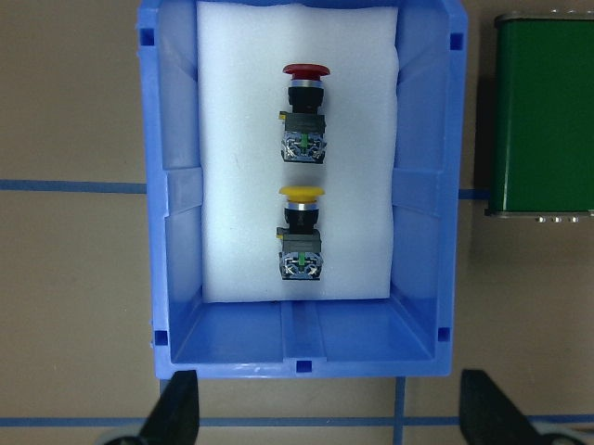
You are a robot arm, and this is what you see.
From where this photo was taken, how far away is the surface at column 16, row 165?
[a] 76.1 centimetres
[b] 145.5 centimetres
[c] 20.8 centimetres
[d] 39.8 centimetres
[d] 39.8 centimetres
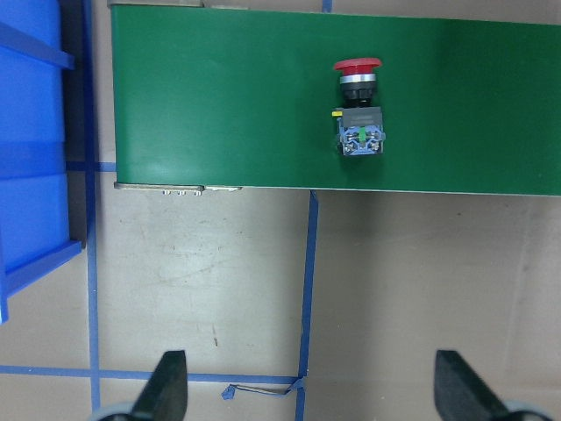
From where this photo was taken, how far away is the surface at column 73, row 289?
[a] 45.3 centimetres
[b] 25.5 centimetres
[a] 45.3 centimetres
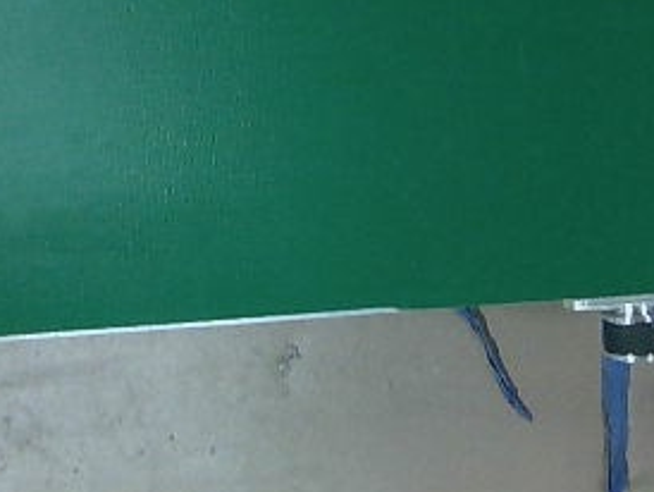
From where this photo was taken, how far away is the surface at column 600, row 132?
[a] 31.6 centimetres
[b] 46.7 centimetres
[a] 31.6 centimetres
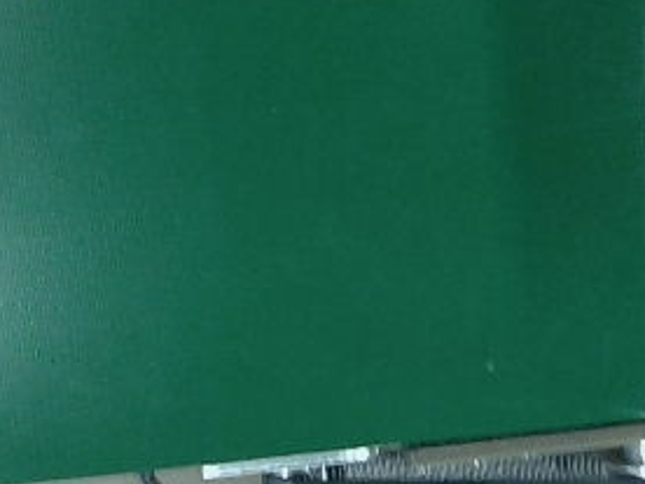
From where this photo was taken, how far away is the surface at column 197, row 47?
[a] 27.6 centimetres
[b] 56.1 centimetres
[a] 27.6 centimetres
